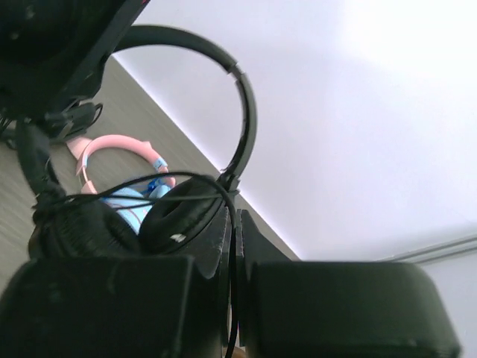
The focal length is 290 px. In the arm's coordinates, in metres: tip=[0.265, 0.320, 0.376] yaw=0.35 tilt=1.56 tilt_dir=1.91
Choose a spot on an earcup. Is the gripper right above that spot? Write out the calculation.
Earcup: pixel (177, 221)
Where the gripper would land: (25, 327)
Gap right in the picture ≈ 0.000 m
Gap up in the picture ≈ 0.017 m
Picture right, in the arm's axes = (cos(yaw), sin(yaw)) = (cos(0.35), sin(0.35)) = (0.939, 0.343)
Picture up, in the arm's axes = (-sin(yaw), cos(yaw)) = (-0.343, 0.939)
Move = gap right × picture right + gap up × picture up = 0.000 × (0.939, 0.343) + 0.017 × (-0.343, 0.939) = (-0.006, 0.016) m
New position = tip + move = (0.265, 0.320) + (-0.006, 0.016) = (0.259, 0.336) m
Distance to move = √((-0.006)² + 0.016²) = 0.017 m
Lined up (within 0.02 m)? 0.017 < 0.02, so yes
